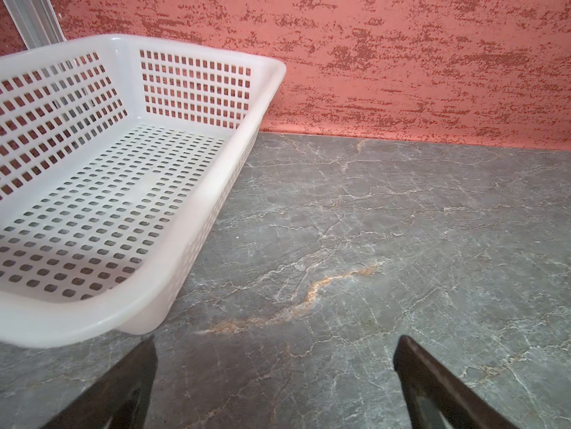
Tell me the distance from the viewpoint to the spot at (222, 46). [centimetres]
The z-distance from the camera to the spot at (222, 46) is 35.3 cm.
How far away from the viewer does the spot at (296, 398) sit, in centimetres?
From the viewpoint of this photo, the spot at (296, 398) is 16.4 cm away.
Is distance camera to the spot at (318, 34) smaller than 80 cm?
yes
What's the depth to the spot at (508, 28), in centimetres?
Looking through the camera, the spot at (508, 28) is about 36.4 cm away.
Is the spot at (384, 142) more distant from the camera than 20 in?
no
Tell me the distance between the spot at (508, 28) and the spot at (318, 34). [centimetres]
The distance from the spot at (508, 28) to the spot at (318, 34) is 27.8 cm.
